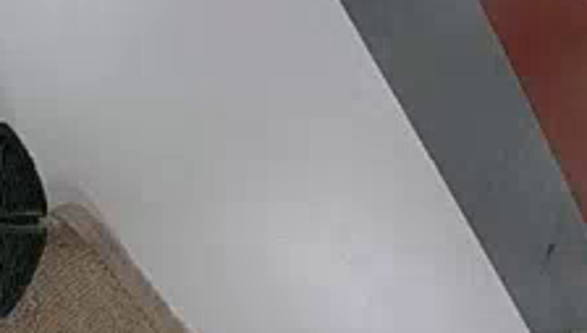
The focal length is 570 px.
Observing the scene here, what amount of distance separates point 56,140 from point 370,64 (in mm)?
186

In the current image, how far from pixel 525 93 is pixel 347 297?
2.042 metres

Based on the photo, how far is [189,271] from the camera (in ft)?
0.771

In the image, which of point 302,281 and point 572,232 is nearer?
point 302,281

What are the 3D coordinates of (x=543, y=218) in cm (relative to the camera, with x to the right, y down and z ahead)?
(89.0, 19.4, 211.9)

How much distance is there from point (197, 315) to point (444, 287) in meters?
0.174

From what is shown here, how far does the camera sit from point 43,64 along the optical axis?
207 mm

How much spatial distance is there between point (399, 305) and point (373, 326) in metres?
0.024

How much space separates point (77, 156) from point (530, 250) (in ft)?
6.747

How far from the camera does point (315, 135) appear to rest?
294 millimetres

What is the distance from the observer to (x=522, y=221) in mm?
2026

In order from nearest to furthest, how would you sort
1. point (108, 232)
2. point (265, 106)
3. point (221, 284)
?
point (108, 232) → point (221, 284) → point (265, 106)

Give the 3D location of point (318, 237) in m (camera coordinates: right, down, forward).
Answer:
(0.012, 0.036, 0.286)

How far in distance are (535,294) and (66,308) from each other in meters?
2.075

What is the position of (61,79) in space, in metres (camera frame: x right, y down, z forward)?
(-0.088, -0.033, 0.211)

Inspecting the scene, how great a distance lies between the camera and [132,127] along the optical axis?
8.97 inches

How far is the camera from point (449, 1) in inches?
74.60

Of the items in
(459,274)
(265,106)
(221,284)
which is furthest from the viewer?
(459,274)

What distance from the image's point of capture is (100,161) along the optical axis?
0.711 ft

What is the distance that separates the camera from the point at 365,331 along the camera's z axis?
0.299 m

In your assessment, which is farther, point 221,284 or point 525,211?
point 525,211

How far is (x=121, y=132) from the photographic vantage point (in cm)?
22.4

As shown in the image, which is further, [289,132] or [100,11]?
[289,132]
